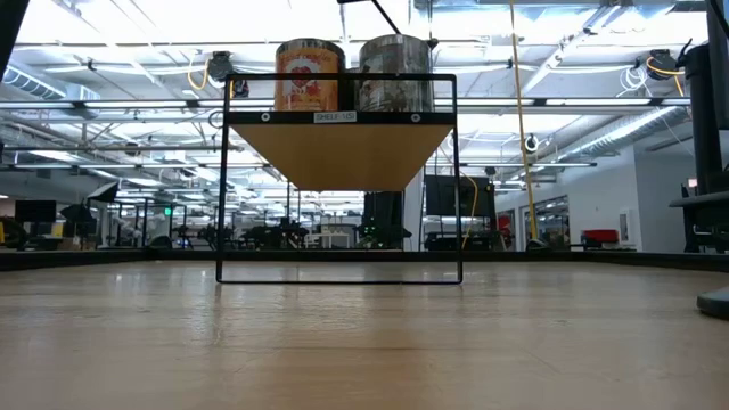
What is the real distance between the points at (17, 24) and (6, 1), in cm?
2.6
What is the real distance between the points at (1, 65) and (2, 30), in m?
0.04
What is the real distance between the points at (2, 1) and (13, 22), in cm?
2.3
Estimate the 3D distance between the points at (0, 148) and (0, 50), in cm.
10.7
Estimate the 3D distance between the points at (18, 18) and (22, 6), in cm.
1.5
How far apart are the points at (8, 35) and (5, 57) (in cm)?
2.4
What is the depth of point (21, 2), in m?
0.42
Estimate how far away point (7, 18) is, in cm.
40.6
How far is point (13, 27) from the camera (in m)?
0.42
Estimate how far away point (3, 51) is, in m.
0.41
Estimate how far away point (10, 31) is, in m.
0.41
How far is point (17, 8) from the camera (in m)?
0.42
